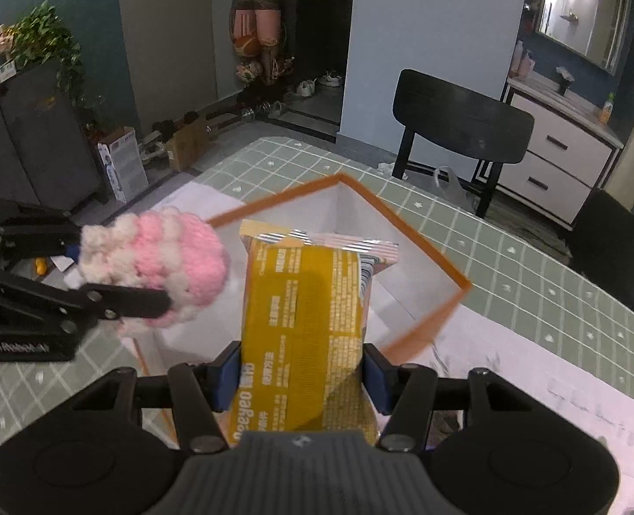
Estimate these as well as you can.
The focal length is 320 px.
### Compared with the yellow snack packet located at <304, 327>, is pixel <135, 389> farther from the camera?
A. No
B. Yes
A

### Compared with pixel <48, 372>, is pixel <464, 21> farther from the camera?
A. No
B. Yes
B

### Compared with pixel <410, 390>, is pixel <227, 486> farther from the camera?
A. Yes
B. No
B

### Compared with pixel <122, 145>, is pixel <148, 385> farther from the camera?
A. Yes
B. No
B

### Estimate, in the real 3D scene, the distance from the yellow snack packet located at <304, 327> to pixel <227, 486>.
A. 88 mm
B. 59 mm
A

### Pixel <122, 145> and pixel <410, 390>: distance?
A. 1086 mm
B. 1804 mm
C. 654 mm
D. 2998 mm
B

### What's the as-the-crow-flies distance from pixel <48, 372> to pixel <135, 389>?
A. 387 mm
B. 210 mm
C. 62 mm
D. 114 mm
A

